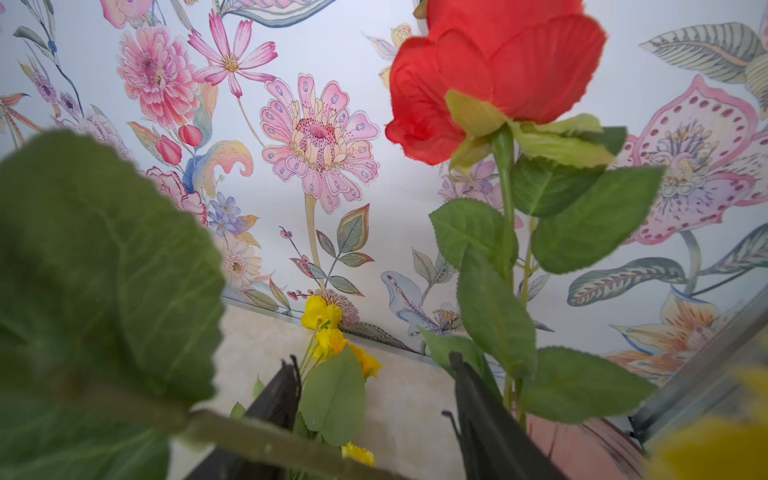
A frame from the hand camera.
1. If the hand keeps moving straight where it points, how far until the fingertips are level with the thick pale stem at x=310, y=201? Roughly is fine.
0.28 m
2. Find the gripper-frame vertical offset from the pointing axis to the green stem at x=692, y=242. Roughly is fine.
Down: 0.04 m
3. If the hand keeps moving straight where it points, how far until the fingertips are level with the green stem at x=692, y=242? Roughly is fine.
0.17 m
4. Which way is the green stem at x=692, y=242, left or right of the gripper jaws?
Right
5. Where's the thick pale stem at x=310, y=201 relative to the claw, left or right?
Left
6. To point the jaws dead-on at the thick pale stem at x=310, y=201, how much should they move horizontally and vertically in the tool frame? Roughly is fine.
Left: 0.09 m and down: 0.04 m
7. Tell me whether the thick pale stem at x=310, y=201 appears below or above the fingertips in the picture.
Above
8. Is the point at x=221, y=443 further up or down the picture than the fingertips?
Down
